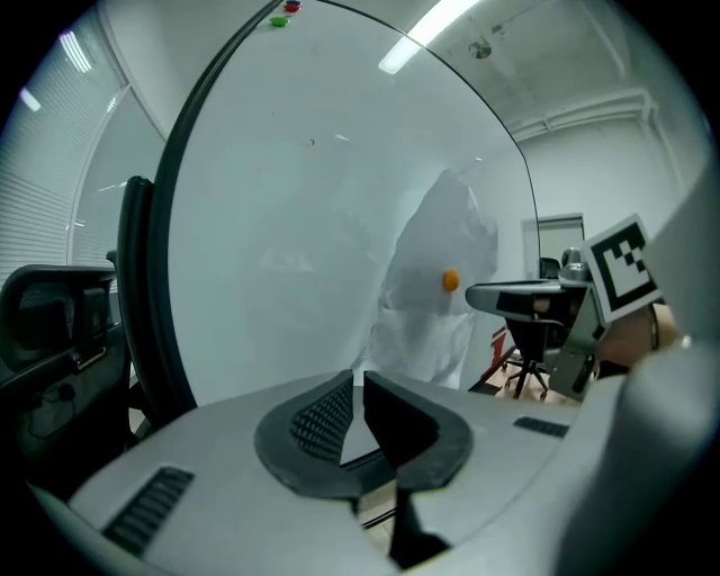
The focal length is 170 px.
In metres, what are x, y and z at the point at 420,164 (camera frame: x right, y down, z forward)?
(0.074, -0.154, 0.177)

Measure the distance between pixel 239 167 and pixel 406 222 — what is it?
6.37 inches

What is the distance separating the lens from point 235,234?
103 mm

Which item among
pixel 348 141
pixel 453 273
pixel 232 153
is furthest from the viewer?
pixel 453 273

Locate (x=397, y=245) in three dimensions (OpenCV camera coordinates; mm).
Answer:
(37, -43, 167)

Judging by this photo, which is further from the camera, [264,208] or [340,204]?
[340,204]

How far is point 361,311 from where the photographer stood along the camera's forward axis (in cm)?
15.4

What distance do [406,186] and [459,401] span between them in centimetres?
19.7

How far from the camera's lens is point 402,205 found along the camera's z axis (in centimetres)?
16.7

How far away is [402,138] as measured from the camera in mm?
163

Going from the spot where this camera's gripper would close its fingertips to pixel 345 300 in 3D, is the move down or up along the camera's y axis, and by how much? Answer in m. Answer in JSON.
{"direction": "up", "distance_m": 0.042}

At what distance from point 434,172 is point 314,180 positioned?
16.5cm

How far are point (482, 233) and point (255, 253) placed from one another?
1.017 ft

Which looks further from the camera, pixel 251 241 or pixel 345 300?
pixel 345 300

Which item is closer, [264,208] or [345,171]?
[264,208]

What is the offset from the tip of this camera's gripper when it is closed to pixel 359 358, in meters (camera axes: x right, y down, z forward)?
(-0.009, 0.014, 0.045)

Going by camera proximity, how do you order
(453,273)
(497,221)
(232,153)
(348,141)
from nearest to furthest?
(232,153) → (348,141) → (453,273) → (497,221)

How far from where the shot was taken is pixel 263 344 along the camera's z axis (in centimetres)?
11.7

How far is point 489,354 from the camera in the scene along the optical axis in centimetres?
31.6

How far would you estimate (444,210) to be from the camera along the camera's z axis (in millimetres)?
199

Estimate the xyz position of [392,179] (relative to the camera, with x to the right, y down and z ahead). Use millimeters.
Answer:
(33, -115, 159)

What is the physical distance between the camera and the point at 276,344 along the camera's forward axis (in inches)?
4.79

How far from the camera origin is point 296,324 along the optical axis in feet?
0.420

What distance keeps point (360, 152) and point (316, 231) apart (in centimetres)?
9.5

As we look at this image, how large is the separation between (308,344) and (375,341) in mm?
64

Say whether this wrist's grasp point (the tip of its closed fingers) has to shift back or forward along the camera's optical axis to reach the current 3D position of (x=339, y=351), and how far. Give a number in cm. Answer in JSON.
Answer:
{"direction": "forward", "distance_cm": 3.6}

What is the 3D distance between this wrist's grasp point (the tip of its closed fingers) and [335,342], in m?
0.046
